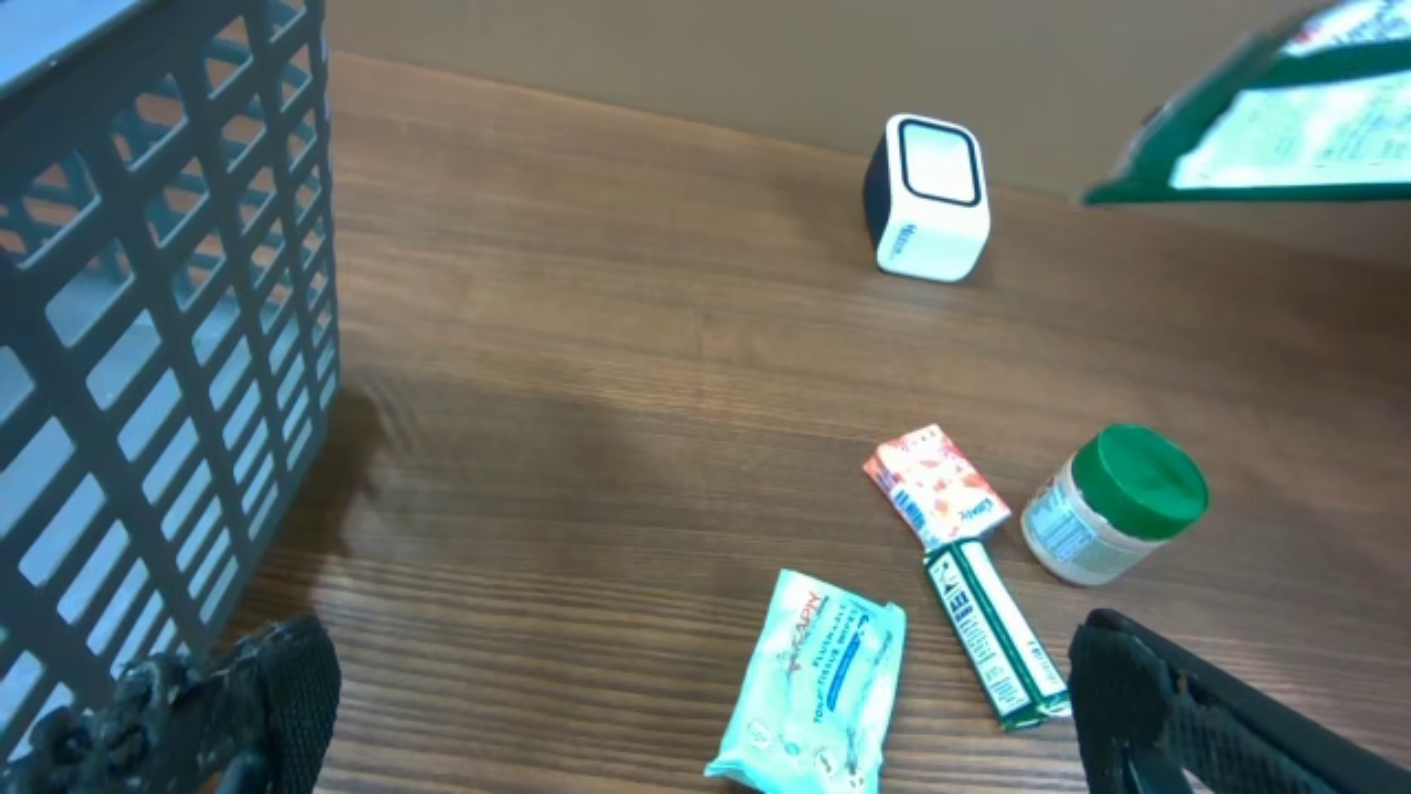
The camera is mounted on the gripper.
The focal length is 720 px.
What's the biggest dimension of the jar, in cm? Reply in plain English.
Answer:
The overall length of the jar works out to 10.0 centimeters.
Is the breadth of the green packet at (x=1021, y=680) smaller than 7 centimeters?
Answer:
Yes
i need the depth for the bag at (x=801, y=746)
(in cm) Reply in plain English.
Answer:
The depth of the bag at (x=801, y=746) is 30.8 centimeters.
